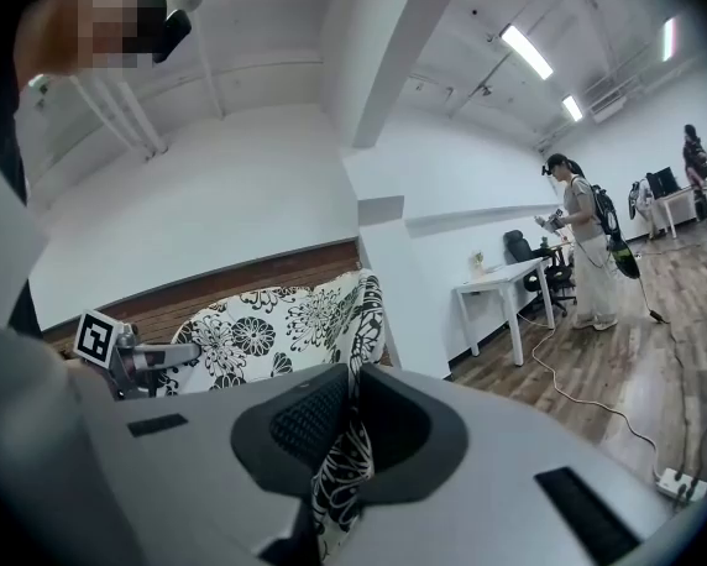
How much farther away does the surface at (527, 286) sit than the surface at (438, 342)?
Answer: The surface at (527, 286) is farther by 1.6 feet.
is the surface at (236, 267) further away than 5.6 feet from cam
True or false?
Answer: False.
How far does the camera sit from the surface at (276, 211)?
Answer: Looks like 4.4 feet.
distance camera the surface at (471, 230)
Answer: 6.5 feet or so.
